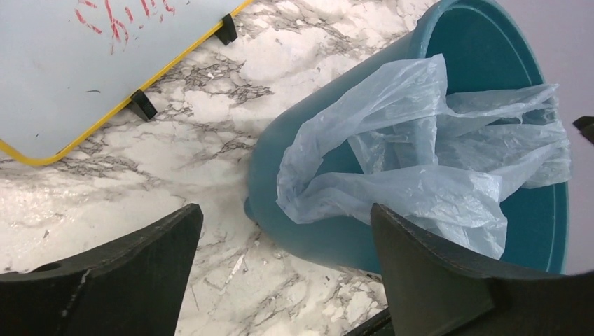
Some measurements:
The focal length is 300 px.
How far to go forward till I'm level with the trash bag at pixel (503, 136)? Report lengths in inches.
approximately 5.1 in

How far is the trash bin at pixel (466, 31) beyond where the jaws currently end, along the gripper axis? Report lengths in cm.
approximately 16.9 cm

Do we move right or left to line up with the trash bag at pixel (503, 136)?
right

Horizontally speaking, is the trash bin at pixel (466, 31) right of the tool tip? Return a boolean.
true

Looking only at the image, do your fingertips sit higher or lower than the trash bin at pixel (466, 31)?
lower

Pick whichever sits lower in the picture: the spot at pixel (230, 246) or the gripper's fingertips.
the spot at pixel (230, 246)

